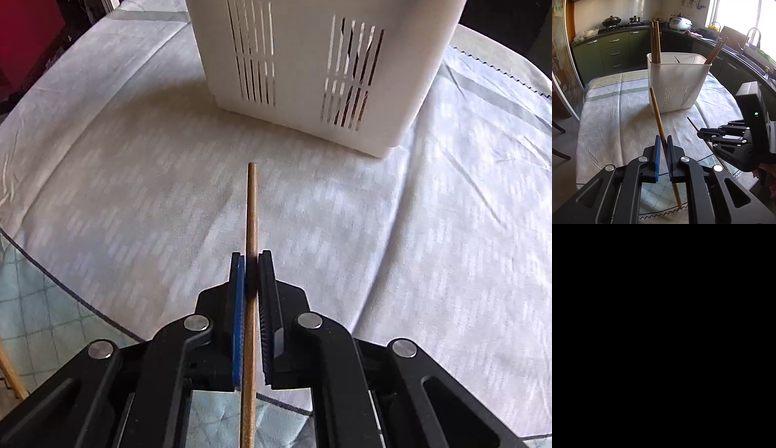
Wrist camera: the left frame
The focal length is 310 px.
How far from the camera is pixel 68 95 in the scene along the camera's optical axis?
0.224 m

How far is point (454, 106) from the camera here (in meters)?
0.211

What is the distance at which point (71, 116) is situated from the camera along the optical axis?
213 millimetres

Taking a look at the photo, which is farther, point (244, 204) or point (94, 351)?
point (244, 204)

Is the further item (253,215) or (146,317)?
(146,317)

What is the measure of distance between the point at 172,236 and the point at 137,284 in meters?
0.036

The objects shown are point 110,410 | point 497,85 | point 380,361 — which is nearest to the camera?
point 110,410

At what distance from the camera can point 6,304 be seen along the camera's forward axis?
14.7cm

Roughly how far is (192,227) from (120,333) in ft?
0.251

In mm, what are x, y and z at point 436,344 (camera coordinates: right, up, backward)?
(91, -70, -146)

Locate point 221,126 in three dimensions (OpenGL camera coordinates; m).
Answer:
(-0.038, 0.068, -0.203)

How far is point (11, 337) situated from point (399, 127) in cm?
28.5

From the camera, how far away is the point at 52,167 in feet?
0.629

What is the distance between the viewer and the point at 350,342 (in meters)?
0.076

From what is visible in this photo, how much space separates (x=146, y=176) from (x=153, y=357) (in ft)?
0.487

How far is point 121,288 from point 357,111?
169 millimetres

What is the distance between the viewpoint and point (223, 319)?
87 millimetres

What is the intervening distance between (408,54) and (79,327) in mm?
228

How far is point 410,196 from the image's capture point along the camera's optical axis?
181mm

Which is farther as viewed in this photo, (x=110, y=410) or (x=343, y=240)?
(x=343, y=240)

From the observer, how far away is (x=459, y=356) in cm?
14.3

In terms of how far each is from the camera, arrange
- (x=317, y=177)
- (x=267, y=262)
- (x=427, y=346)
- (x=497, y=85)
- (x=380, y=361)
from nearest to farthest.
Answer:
(x=380, y=361), (x=267, y=262), (x=427, y=346), (x=317, y=177), (x=497, y=85)

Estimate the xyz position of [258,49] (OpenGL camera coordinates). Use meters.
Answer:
(-0.008, 0.092, -0.142)
